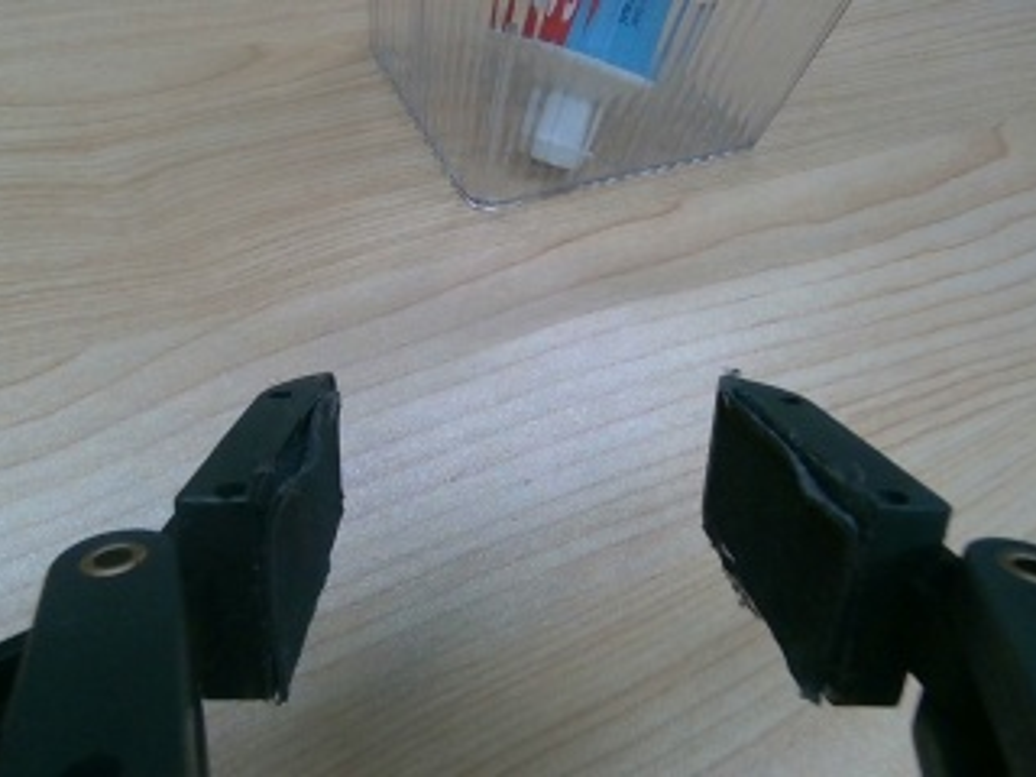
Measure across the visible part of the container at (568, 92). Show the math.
Physical size ≈ 10.6 cm
Edges: (406, 103), (781, 103)
Size in the image = 781 − 406 = 375 px
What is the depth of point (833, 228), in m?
0.20
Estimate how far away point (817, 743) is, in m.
0.13
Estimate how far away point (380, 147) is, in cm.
19.2
